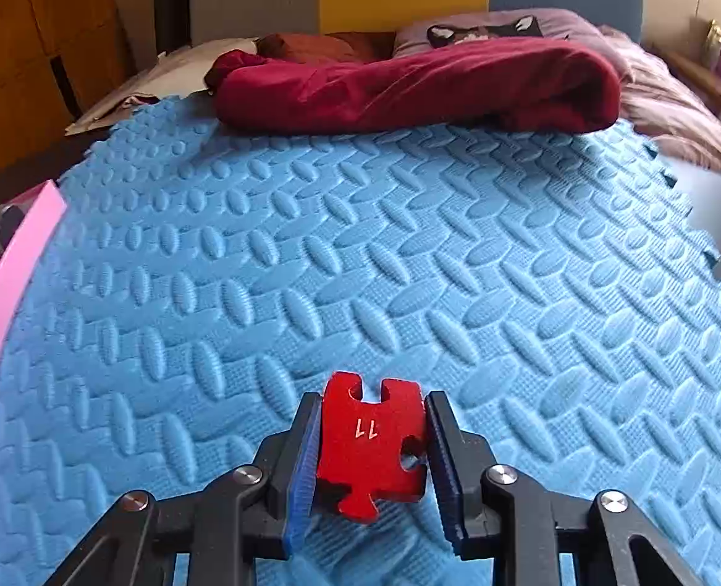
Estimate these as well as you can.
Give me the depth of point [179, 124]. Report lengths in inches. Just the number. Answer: 12.3
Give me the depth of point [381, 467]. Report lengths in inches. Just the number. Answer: 4.1
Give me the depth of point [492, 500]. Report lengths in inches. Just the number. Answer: 2.7
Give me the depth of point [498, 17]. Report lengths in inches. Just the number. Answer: 21.6
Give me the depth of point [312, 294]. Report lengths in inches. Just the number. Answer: 6.5
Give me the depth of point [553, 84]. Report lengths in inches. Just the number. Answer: 8.1
